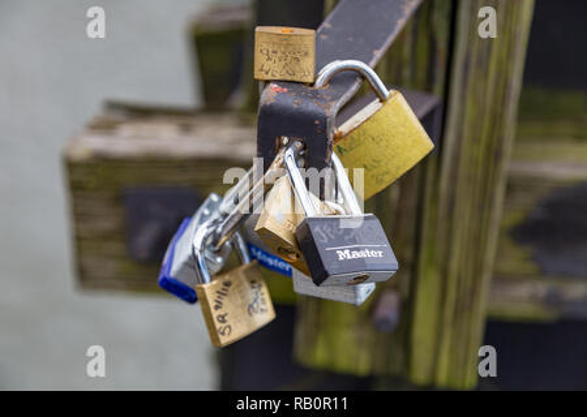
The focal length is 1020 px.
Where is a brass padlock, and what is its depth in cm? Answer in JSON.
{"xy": [377, 133], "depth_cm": 46.6}
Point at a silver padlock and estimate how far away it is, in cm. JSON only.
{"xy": [333, 291], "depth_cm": 47.1}
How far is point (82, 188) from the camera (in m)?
0.58
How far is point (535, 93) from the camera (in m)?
0.66
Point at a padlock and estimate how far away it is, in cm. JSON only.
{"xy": [341, 236], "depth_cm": 41.7}
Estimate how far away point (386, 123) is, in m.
0.47
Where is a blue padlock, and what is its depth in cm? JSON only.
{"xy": [184, 257], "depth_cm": 48.8}
